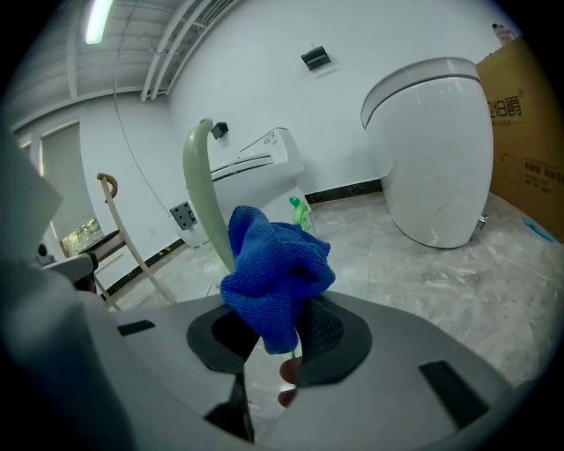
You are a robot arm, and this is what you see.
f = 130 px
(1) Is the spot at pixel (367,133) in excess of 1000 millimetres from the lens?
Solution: no
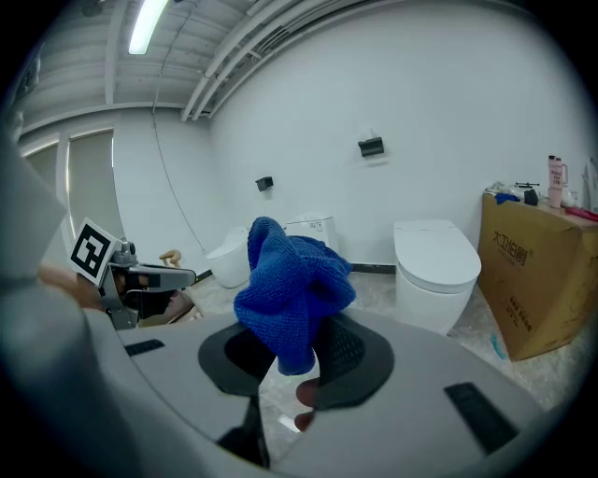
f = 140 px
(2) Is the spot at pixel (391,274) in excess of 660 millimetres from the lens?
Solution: yes
